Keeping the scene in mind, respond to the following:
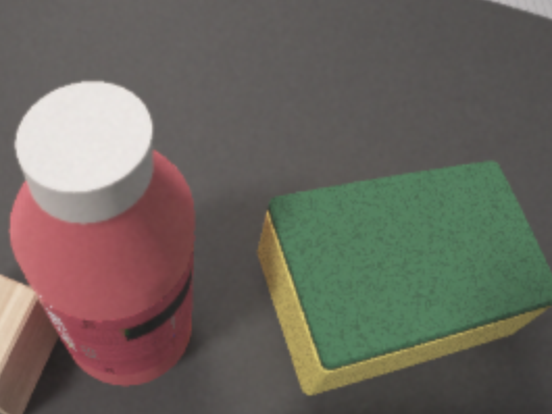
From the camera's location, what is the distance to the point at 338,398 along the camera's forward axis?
0.728 feet

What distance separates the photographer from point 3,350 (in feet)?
0.58

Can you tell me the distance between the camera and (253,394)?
0.22m

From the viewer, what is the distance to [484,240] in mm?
219

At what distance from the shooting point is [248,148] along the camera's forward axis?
276 mm

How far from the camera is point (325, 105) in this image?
296 mm

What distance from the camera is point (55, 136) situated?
12.6 centimetres

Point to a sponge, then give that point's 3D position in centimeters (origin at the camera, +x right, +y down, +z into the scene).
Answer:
[400,271], at (4.3, 2.2, 20.7)

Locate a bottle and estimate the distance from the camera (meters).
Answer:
[105,231], 0.135 meters
